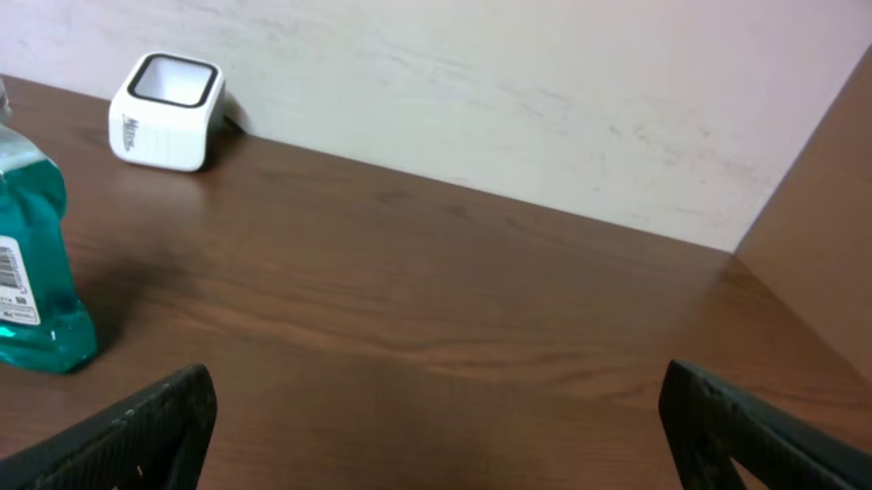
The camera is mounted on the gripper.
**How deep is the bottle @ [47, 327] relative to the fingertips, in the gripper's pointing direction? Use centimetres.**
The bottle @ [47, 327]: 11.2 centimetres.

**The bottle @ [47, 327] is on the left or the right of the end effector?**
Going by the photo, left.

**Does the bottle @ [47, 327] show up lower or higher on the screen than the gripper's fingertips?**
In the image, the bottle @ [47, 327] appears higher than the gripper's fingertips.

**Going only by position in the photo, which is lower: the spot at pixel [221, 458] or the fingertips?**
In the photo, the spot at pixel [221, 458] appears lower than the fingertips.

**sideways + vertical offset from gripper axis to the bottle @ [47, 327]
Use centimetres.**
Move the gripper 19.7 centimetres left and 6.1 centimetres down.

